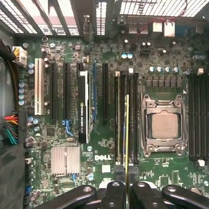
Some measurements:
will need to grip the silver finned heatsink at (65, 160), how wide is it
Use centimetres.
Answer:
The estimated width of the silver finned heatsink at (65, 160) is 4.4 cm.
How far off is the silver finned heatsink at (65, 160) from whoever took this picture? Use centimetres.
Answer:
The depth of the silver finned heatsink at (65, 160) is 26.4 cm.
